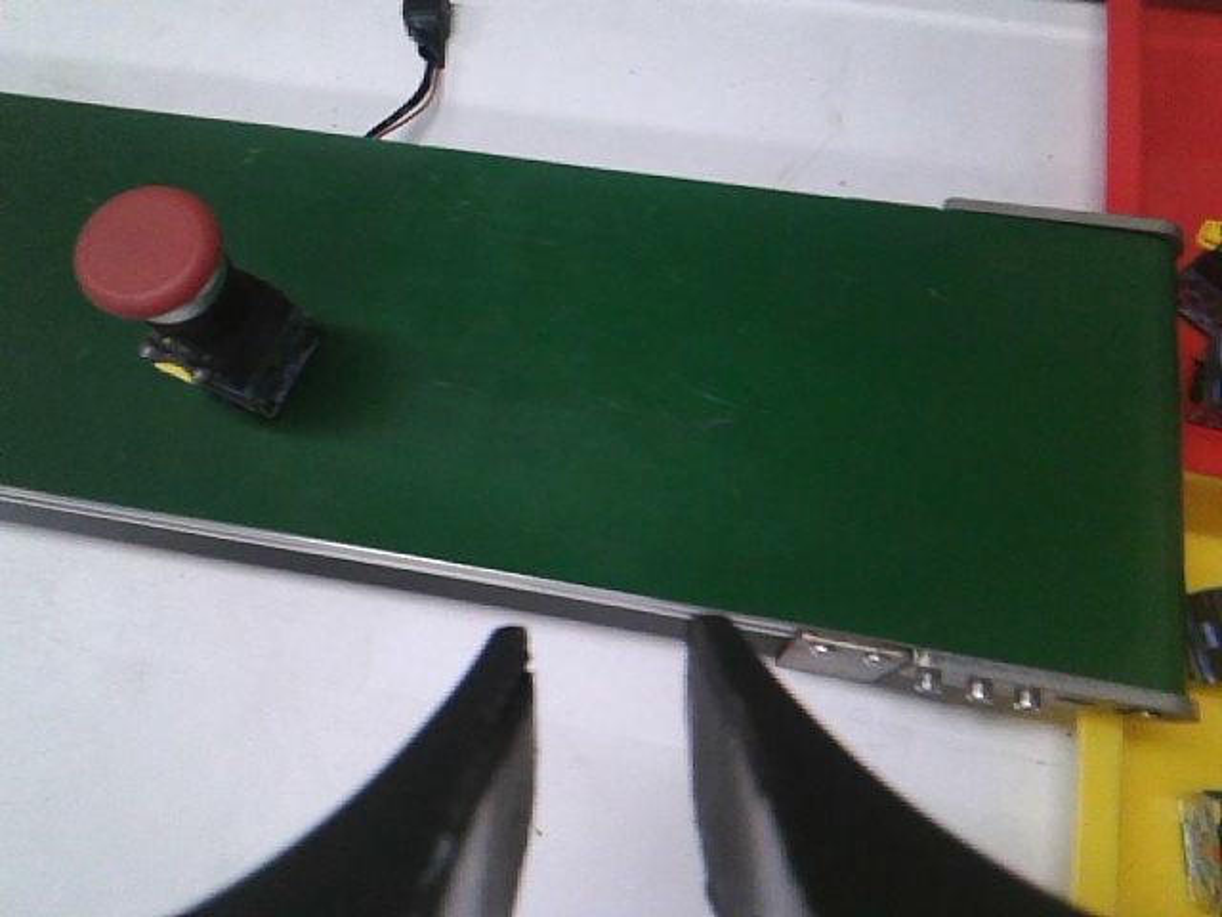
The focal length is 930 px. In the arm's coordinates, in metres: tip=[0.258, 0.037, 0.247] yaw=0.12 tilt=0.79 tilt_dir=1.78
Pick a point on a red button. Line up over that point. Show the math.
Red button: pixel (149, 247)
Going straight down, the gripper lands at: (681, 805)
Error right in the image ≈ -0.124 m
Error up in the image ≈ 0.127 m
Image right, in the arm's axes = (cos(yaw), sin(yaw)) = (cos(0.12), sin(0.12)) = (0.993, 0.120)
Image up, in the arm's axes = (-sin(yaw), cos(yaw)) = (-0.120, 0.993)
Move = error right · image right + error up · image up = -0.124 · (0.993, 0.120) + 0.127 · (-0.120, 0.993) = (-0.138, 0.111) m
Goal = tip + move = (0.258, 0.037) + (-0.138, 0.111) = (0.120, 0.148) m
Length of the move = √((-0.138)² + 0.111²) = 0.177 m
Lined up before the move (within 0.02 m)? 0.177 ≥ 0.02, so no
